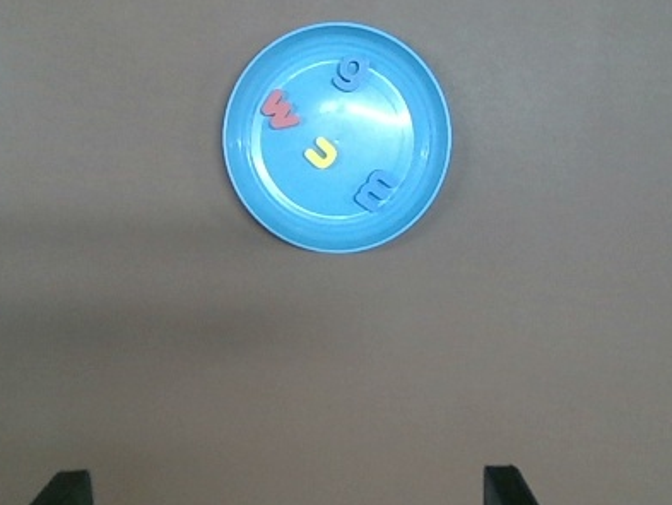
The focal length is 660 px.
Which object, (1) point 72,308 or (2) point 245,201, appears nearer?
(2) point 245,201

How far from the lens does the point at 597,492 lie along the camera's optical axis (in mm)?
646

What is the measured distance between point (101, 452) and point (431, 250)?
36.7cm

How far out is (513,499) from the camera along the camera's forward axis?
0.13 metres

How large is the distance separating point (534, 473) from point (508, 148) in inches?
12.30

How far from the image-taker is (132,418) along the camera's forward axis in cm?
62.9

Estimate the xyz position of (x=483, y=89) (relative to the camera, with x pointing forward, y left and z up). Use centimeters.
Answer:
(58.6, -13.1, 14.5)

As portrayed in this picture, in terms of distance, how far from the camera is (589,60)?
1.910ft

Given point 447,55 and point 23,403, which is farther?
point 23,403

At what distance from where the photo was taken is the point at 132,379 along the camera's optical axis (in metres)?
0.62

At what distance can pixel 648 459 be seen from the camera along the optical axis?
2.104 feet

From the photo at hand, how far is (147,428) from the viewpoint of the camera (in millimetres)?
631

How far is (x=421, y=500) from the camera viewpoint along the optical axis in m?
0.64

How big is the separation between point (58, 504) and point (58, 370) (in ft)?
1.75

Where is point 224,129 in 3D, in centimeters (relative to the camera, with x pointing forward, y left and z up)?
(56.4, 9.5, 10.6)

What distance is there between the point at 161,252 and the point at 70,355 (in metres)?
0.13

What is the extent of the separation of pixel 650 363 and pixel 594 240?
0.13 metres

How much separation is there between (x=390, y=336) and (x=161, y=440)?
240 mm

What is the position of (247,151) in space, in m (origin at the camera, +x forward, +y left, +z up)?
(0.580, 0.078, 0.089)

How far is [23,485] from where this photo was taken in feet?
2.09
